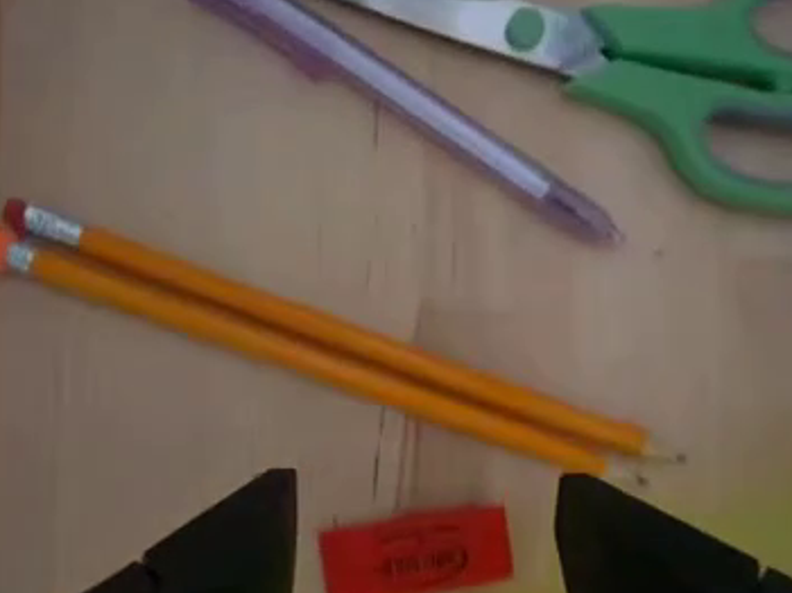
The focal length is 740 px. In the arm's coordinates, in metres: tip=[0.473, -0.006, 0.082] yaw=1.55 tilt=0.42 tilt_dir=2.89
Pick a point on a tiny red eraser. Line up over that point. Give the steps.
Tiny red eraser: pixel (415, 553)
Going straight down, the gripper lands at: (376, 476)
Gap right in the picture ≈ 0.011 m
Gap up in the picture ≈ -0.022 m
Picture right, in the arm's axes = (cos(yaw), sin(yaw)) = (cos(1.55), sin(1.55)) = (0.021, 1.000)
Picture up, in the arm's axes = (-sin(yaw), cos(yaw)) = (-1.000, 0.021)
Move = gap right * picture right + gap up * picture up = 0.011 * (0.021, 1.000) + (-0.022) * (-1.000, 0.021) = (0.022, 0.011) m
Goal = tip + move = (0.473, -0.006) + (0.022, 0.011) = (0.495, 0.005) m
Length of the move = sqrt(0.022^2 + 0.011^2) = 0.025 m
Already lined up (within 0.02 m)? 0.025 >= 0.02, so no
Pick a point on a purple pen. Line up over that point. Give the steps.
Purple pen: pixel (403, 107)
Going straight down, the gripper lands at: (376, 476)
Gap right in the picture ≈ 0.008 m
Gap up in the picture ≈ 0.102 m
Picture right, in the arm's axes = (cos(yaw), sin(yaw)) = (cos(1.55), sin(1.55)) = (0.021, 1.000)
Picture up, in the arm's axes = (-sin(yaw), cos(yaw)) = (-1.000, 0.021)
Move = gap right * picture right + gap up * picture up = 0.008 * (0.021, 1.000) + 0.102 * (-1.000, 0.021) = (-0.102, 0.010) m
Goal = tip + move = (0.473, -0.006) + (-0.102, 0.010) = (0.371, 0.004) m
Length of the move = sqrt((-0.102)^2 + 0.010^2) = 0.102 m
Already lined up (within 0.02 m)? 0.102 >= 0.02, so no
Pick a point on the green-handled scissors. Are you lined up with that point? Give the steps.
Green-handled scissors: pixel (732, 84)
Going straight down, the gripper lands at: (376, 476)
Gap right in the picture ≈ 0.105 m
Gap up in the picture ≈ 0.113 m
Picture right, in the arm's axes = (cos(yaw), sin(yaw)) = (cos(1.55), sin(1.55)) = (0.021, 1.000)
Picture up, in the arm's axes = (-sin(yaw), cos(yaw)) = (-1.000, 0.021)
Move = gap right * picture right + gap up * picture up = 0.105 * (0.021, 1.000) + 0.113 * (-1.000, 0.021) = (-0.111, 0.107) m
Goal = tip + move = (0.473, -0.006) + (-0.111, 0.107) = (0.362, 0.101) m
Length of the move = sqrt((-0.111)^2 + 0.107^2) = 0.154 m
Lined up (within 0.02 m)? 0.154 >= 0.02, so no
